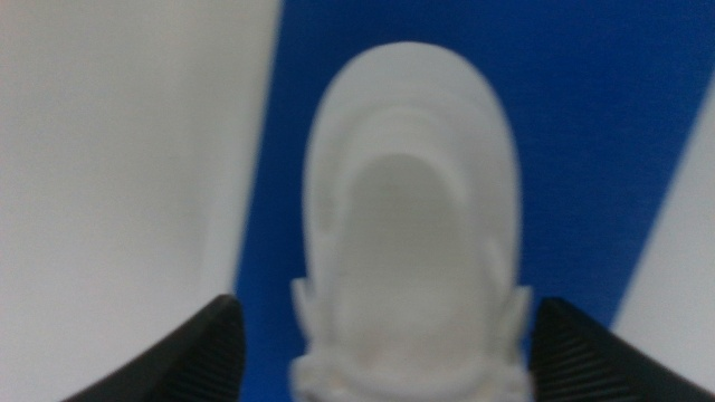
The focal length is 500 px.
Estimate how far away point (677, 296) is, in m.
0.143
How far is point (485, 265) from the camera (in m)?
0.144
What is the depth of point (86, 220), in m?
0.155
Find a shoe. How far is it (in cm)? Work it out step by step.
Location: (408, 212)
Edges: (304, 222), (520, 222)
Apparent size = 520 - 304 = 216 px
Physical size ~ 6.2 cm
Distance from the camera = focal length * physical size / apparent size = 500 * 6.2 / 216 = 14.4 cm
